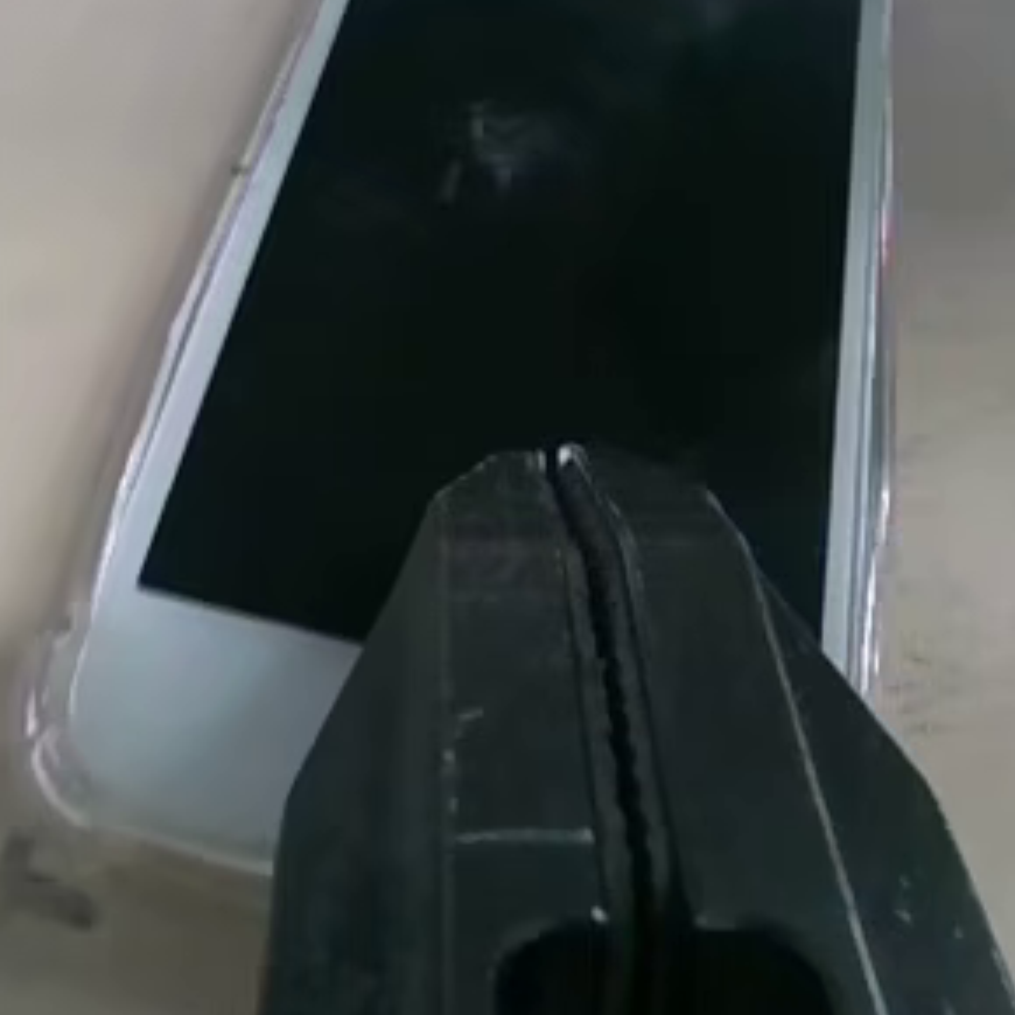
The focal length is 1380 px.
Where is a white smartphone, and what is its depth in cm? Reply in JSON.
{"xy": [561, 197], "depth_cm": 12.5}
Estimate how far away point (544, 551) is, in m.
0.080
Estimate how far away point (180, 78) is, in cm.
13.7
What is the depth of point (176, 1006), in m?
0.086
